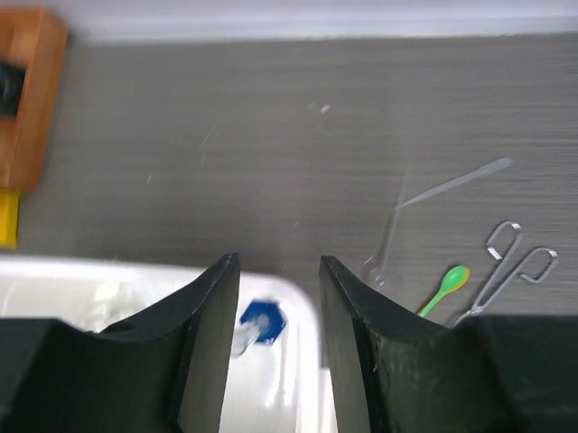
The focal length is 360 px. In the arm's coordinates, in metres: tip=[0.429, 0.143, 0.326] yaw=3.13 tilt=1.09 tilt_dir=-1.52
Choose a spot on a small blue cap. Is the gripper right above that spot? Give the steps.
Small blue cap: pixel (257, 308)
Going straight down, the gripper lands at: (311, 284)
Offset right in the picture: about -0.069 m
Offset up in the picture: about -0.030 m
Picture right, in the arm's axes = (cos(yaw), sin(yaw)) = (cos(3.13), sin(3.13)) = (-1.000, 0.012)
Picture up, in the arm's axes = (-sin(yaw), cos(yaw)) = (-0.012, -1.000)
Move = offset right * picture right + offset up * picture up = -0.069 * (-1.000, 0.012) + (-0.030) * (-0.012, -1.000) = (0.069, 0.029) m
Target = tip + move = (0.429, 0.143) + (0.069, 0.029) = (0.498, 0.172) m
Length of the move = sqrt(0.069^2 + 0.029^2) = 0.075 m
Lined up (within 0.02 m)? 0.075 >= 0.02, so no
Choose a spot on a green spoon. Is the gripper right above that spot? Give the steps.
Green spoon: pixel (456, 277)
Going straight down, the gripper lands at: (311, 284)
Offset right in the picture: about 0.174 m
Offset up in the picture: about 0.008 m
Picture right, in the arm's axes = (cos(yaw), sin(yaw)) = (cos(3.13), sin(3.13)) = (-1.000, 0.012)
Picture up, in the arm's axes = (-sin(yaw), cos(yaw)) = (-0.012, -1.000)
Move = offset right * picture right + offset up * picture up = 0.174 * (-1.000, 0.012) + 0.008 * (-0.012, -1.000) = (-0.174, -0.006) m
Target = tip + move = (0.429, 0.143) + (-0.174, -0.006) = (0.255, 0.137) m
Length of the move = sqrt((-0.174)^2 + (-0.006)^2) = 0.174 m
Lined up (within 0.02 m)? 0.174 >= 0.02, so no
